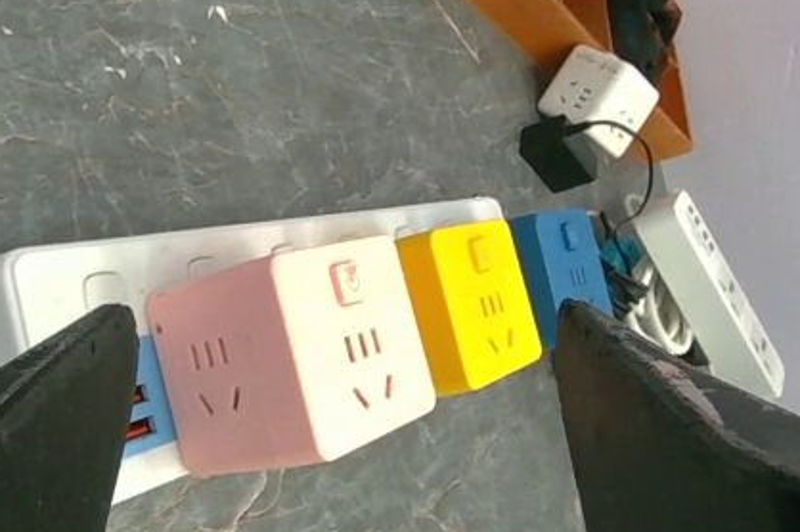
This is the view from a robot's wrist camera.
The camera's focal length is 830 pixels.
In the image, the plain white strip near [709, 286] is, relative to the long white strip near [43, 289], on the right.
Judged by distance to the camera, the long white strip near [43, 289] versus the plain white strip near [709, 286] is closer.
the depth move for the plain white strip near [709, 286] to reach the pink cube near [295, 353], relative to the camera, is closer
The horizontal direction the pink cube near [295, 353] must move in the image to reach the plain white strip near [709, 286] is right.
